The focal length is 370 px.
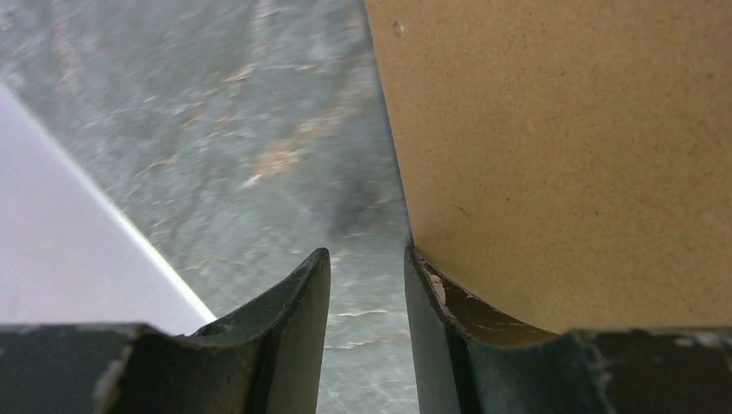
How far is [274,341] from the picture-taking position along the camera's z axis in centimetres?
6.4

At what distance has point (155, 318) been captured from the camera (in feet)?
0.903

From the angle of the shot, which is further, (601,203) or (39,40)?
(39,40)

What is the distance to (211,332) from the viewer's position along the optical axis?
70 mm

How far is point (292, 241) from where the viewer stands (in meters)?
0.165

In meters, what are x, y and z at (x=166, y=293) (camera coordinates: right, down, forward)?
(-0.159, 0.066, 0.286)

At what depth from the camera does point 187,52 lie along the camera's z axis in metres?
0.128

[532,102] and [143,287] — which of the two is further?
[143,287]

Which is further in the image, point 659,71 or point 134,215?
point 134,215

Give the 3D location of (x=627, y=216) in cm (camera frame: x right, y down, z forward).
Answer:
(7.7, 0.3, 11.1)

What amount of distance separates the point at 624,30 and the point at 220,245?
17.4 centimetres

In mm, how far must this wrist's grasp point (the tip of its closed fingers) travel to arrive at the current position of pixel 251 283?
76

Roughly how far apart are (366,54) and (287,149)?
1.85 inches

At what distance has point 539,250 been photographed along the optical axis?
126mm

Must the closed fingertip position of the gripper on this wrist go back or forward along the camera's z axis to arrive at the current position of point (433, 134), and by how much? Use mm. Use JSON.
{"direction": "back", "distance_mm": 33}

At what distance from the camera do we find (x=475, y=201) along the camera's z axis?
0.124 meters

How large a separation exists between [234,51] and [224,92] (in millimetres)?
17

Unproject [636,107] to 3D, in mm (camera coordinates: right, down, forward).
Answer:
(68, -26, 95)

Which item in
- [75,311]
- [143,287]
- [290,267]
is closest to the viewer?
[290,267]

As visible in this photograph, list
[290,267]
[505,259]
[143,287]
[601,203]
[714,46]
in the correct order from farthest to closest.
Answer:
[143,287]
[290,267]
[505,259]
[601,203]
[714,46]

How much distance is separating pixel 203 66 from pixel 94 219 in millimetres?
187

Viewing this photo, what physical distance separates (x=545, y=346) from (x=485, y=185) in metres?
0.087

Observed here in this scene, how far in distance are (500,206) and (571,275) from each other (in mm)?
36

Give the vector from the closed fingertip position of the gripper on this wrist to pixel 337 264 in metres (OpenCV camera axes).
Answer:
(-0.013, 0.006, 0.015)

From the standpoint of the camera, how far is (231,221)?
0.169 meters

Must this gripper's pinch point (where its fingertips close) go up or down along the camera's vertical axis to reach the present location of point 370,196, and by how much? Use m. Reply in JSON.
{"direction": "up", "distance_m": 0.023}

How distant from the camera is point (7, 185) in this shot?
214 millimetres
